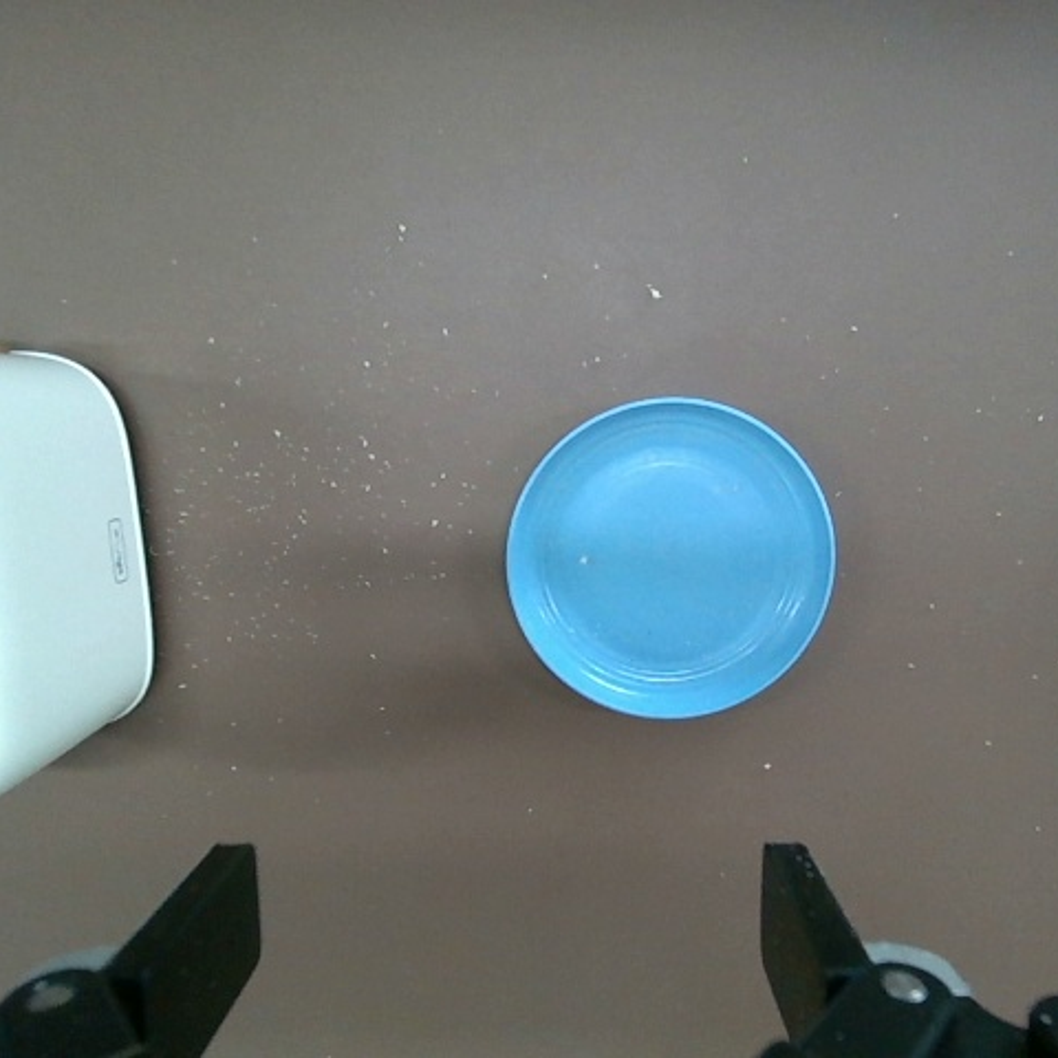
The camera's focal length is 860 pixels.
How wide does the blue plate @ column 673, row 556 measure (inches)? Answer in a sentence. Answer: From the image, the width of the blue plate @ column 673, row 556 is estimated at 7.9 inches.
Is the blue plate @ column 673, row 556 nearer the camera than the toaster @ column 9, row 574, or is it the reverse? Answer in a sentence. Answer: Comparing the blue plate @ column 673, row 556 and the toaster @ column 9, row 574, the smaller distance from the camera belongs to the toaster.
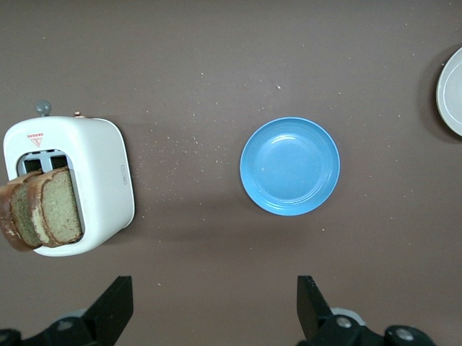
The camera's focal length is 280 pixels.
Is the toaster @ column 101, row 173 nearer the camera than the blue plate @ column 290, row 166, or is it the reverse? Answer in a sentence. Answer: Comparing the toaster @ column 101, row 173 and the blue plate @ column 290, row 166, the smaller distance from the camera belongs to the toaster.
